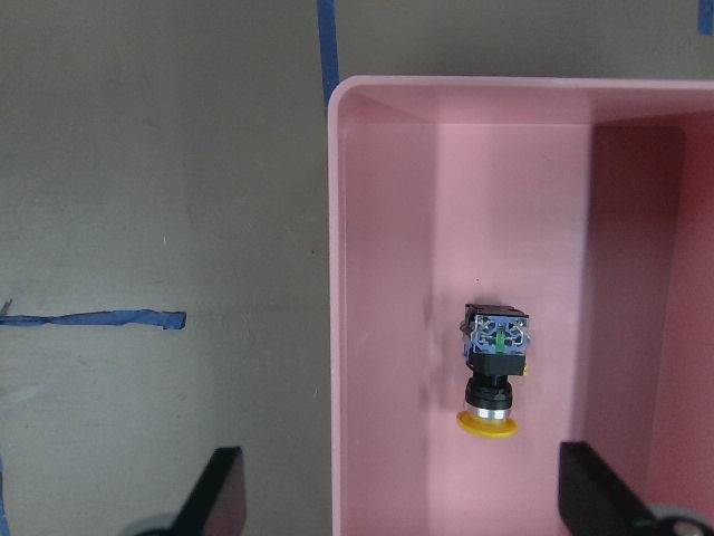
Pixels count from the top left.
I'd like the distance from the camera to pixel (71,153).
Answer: Around 12.1 inches.
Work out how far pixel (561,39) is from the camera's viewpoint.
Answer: Around 12.3 inches.
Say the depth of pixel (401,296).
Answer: Around 13.0 inches.
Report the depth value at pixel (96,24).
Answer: Around 11.6 inches.
